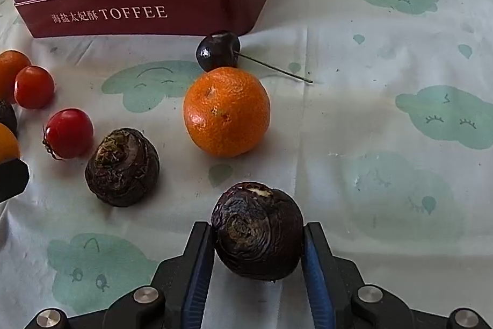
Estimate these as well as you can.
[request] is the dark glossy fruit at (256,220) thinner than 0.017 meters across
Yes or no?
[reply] No
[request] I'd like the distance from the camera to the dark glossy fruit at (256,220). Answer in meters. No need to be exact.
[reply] Approximately 0.11 meters
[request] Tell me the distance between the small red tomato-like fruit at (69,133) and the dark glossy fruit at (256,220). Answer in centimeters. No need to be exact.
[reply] Approximately 12 centimeters
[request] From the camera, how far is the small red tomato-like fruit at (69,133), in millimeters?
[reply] Approximately 158 millimeters
